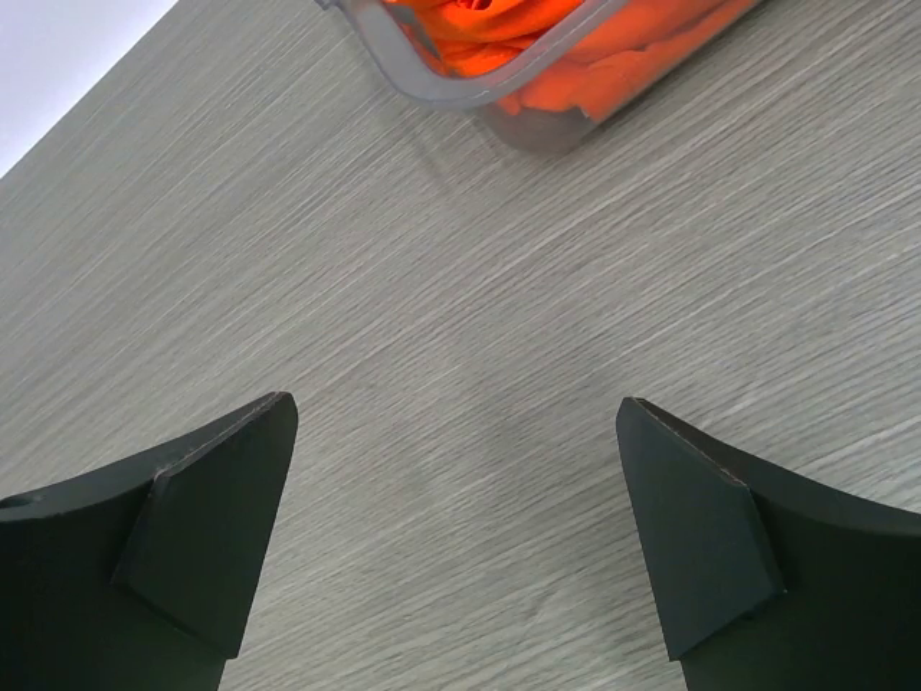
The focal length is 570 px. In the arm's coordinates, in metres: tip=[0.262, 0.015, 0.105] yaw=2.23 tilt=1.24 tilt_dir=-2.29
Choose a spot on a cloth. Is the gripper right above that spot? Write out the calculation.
Cloth: pixel (478, 35)
Spot straight below the gripper: (566, 453)
Gap right in the image ≈ -0.013 m
Gap up in the image ≈ 0.172 m
Image right, in the arm's axes = (cos(yaw), sin(yaw)) = (cos(2.23), sin(2.23)) = (-0.612, 0.790)
Image up, in the arm's axes = (-sin(yaw), cos(yaw)) = (-0.790, -0.612)
Move = gap right * image right + gap up * image up = -0.013 * (-0.612, 0.790) + 0.172 * (-0.790, -0.612) = (-0.128, -0.116) m
New position = tip + move = (0.262, 0.015) + (-0.128, -0.116) = (0.134, -0.101) m
Distance to move = sqrt((-0.128)^2 + (-0.116)^2) = 0.173 m
Lined up (within 0.02 m)? 0.173 >= 0.02, so no
